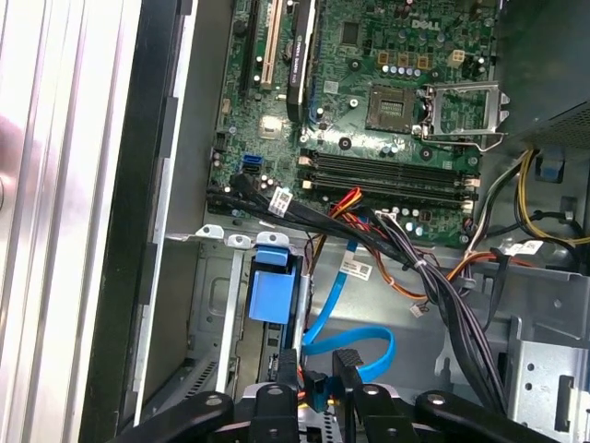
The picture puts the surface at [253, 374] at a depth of 20 centimetres.
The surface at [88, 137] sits 36 centimetres from the camera.
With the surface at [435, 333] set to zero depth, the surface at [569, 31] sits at -10 centimetres.
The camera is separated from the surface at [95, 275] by 36 centimetres.
